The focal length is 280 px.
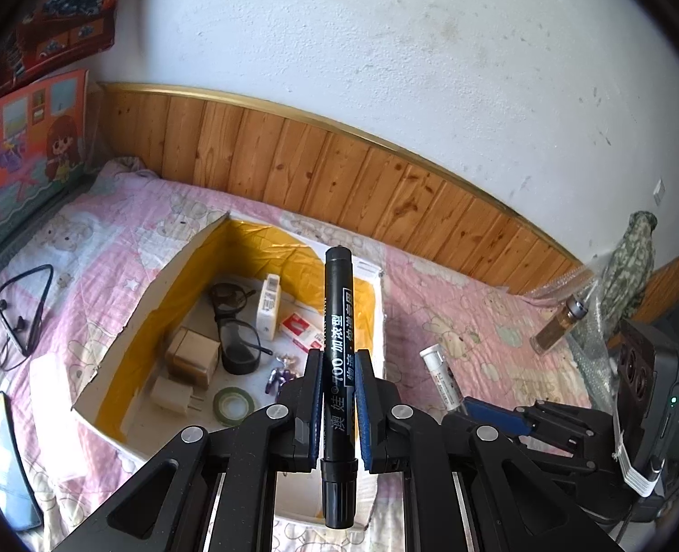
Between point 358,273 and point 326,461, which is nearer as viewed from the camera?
point 326,461

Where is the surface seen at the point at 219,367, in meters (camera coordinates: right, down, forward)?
(-0.146, 0.110, 0.304)

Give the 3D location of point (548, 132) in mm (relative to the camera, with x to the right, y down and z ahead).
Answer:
(509, -356, 472)

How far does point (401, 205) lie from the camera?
0.62 m

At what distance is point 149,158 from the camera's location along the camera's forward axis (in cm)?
51.8

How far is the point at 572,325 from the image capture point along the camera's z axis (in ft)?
1.75

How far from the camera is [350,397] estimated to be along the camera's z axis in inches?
4.26

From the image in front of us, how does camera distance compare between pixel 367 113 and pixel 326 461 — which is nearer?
pixel 326 461

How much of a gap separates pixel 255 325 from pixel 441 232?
1.662 ft

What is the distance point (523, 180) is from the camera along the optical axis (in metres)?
0.56

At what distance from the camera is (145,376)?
0.759ft

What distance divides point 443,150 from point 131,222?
25.65 inches

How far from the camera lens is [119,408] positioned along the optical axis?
0.586 feet

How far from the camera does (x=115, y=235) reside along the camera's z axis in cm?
37.7

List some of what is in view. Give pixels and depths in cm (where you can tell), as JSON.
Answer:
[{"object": "open cardboard box", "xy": [128, 339], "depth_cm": 18.9}, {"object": "phone", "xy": [6, 461]}, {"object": "white tube", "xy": [438, 375], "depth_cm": 17.2}, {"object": "brown bottle", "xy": [560, 325], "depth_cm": 55.6}, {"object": "black marker", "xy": [338, 330], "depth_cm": 12.1}]

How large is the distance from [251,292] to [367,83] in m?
0.45

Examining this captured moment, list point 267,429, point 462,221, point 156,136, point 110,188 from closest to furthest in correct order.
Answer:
point 267,429
point 110,188
point 156,136
point 462,221

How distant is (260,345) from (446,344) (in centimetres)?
34.1
